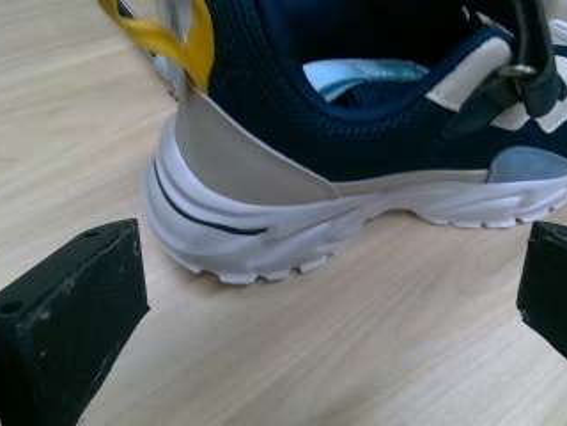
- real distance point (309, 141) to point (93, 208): 4.6 in
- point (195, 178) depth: 5.2 in
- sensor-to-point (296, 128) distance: 4.2 in
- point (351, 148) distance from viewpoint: 4.5 in
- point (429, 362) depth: 5.8 in
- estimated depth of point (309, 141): 4.3 in
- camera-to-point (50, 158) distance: 7.5 in
